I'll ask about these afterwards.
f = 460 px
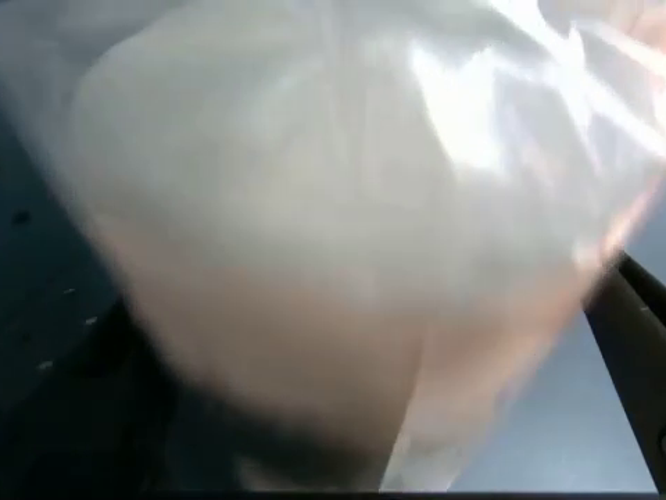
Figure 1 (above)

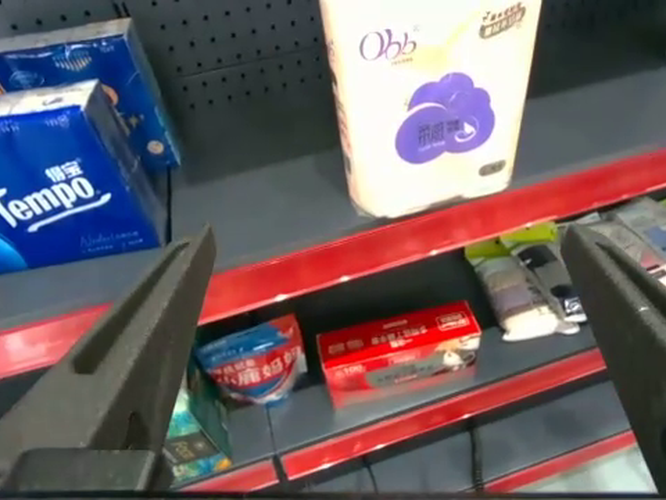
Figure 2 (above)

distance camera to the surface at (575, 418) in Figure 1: 21.5 centimeters
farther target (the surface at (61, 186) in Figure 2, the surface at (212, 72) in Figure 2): the surface at (212, 72) in Figure 2
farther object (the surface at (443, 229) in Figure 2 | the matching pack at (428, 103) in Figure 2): the surface at (443, 229) in Figure 2
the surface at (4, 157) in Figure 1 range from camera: 17.4 centimeters
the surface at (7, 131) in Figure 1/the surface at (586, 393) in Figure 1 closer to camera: the surface at (7, 131) in Figure 1
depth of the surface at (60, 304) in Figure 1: 21.7 centimeters
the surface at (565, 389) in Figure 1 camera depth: 22.5 centimeters
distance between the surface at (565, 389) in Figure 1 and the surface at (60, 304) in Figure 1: 25.1 centimeters
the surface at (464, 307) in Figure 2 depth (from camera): 67.7 centimeters
